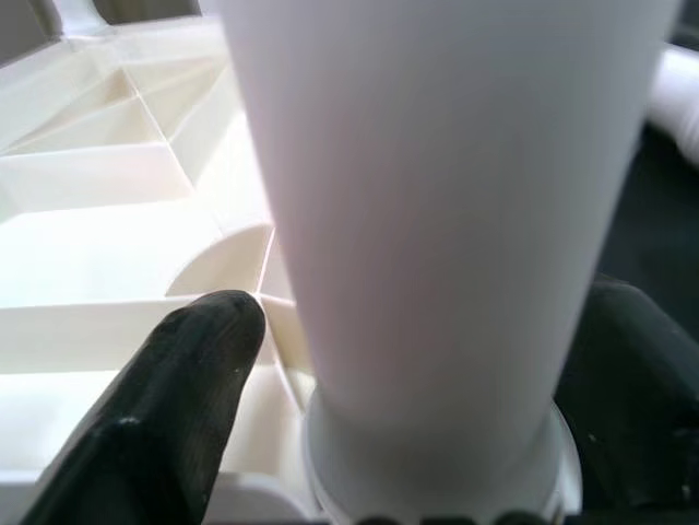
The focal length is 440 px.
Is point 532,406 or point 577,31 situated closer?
point 577,31

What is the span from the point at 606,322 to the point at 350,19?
0.058 metres

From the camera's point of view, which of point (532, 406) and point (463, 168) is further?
point (532, 406)

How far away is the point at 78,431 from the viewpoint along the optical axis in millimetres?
60

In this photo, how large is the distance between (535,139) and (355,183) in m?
0.020

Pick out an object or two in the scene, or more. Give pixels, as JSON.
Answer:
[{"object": "leg", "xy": [437, 219]}]

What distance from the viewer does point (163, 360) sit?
6.6 centimetres

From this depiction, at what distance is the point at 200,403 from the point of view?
6.6 cm

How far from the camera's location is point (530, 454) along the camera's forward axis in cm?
7.4

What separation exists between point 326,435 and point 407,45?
0.220 feet

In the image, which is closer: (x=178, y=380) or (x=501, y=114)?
(x=501, y=114)

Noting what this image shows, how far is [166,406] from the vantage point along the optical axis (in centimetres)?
6.1

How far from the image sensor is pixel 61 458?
5.8cm

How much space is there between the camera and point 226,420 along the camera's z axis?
0.076 meters

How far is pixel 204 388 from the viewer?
0.223 ft

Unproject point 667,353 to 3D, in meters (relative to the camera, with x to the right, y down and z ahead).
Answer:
(0.045, 0.014, 0.062)

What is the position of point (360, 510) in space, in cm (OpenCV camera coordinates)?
(0.2, 4.2, 7.4)
